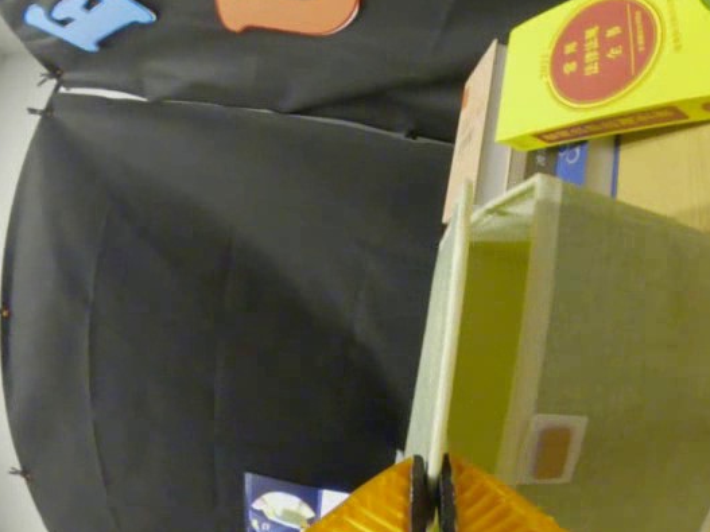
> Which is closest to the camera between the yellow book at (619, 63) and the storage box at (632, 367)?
the storage box
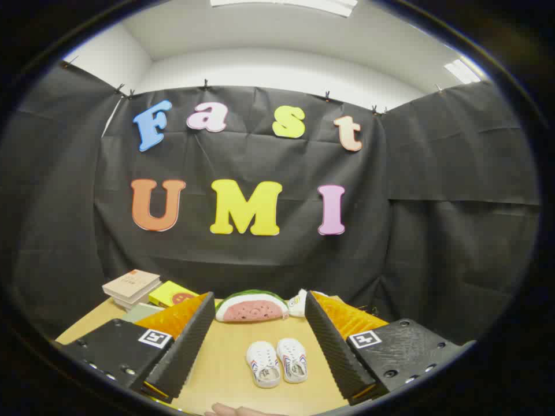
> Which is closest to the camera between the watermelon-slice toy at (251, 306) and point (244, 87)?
the watermelon-slice toy at (251, 306)
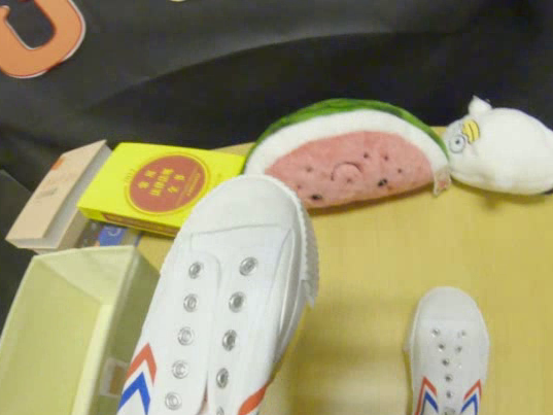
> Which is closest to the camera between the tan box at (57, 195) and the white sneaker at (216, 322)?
the white sneaker
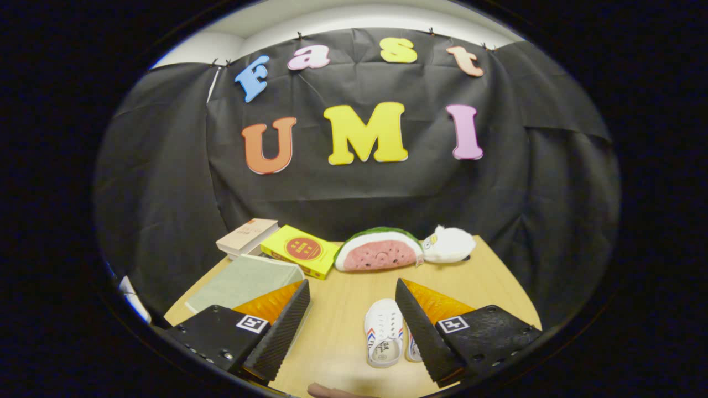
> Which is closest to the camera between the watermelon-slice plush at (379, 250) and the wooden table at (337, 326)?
the wooden table
